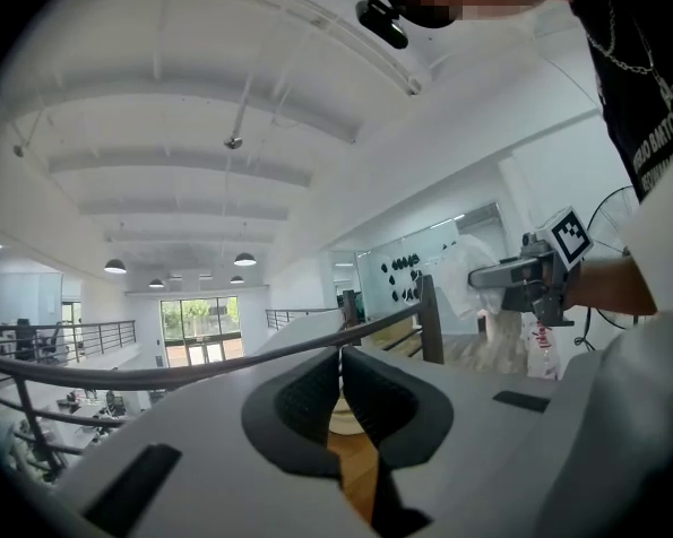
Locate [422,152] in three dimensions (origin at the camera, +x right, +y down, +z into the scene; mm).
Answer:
(949, -1291, 1543)

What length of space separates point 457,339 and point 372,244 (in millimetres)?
2936

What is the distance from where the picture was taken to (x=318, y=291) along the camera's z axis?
3906mm

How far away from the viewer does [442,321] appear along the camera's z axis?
329.4 cm

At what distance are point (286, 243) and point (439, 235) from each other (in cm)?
383.0

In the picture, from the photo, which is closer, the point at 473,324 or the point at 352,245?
the point at 473,324

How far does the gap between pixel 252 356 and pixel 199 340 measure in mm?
7887

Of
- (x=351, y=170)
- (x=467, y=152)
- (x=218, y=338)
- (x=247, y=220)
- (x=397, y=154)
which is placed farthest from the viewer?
(x=218, y=338)

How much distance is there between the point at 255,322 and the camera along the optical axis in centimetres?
664.9

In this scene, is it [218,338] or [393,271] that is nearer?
[393,271]

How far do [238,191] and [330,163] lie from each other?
215.4 centimetres

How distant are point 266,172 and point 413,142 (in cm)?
269.0

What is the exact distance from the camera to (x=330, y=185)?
2.93 meters

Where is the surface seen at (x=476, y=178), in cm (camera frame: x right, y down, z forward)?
(158.2, -101.9, 146.1)

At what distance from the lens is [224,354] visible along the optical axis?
20.212 feet

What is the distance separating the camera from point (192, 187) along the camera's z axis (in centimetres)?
275.8

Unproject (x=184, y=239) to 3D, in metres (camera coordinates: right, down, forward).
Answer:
(-4.481, -0.859, 4.053)

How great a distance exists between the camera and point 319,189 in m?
3.26

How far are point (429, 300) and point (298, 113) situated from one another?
9.376 ft

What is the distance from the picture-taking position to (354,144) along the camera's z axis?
2.36 metres

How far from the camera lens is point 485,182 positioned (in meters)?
1.59

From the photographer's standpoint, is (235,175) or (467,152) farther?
(235,175)

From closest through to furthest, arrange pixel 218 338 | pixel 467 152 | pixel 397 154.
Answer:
pixel 467 152 < pixel 397 154 < pixel 218 338
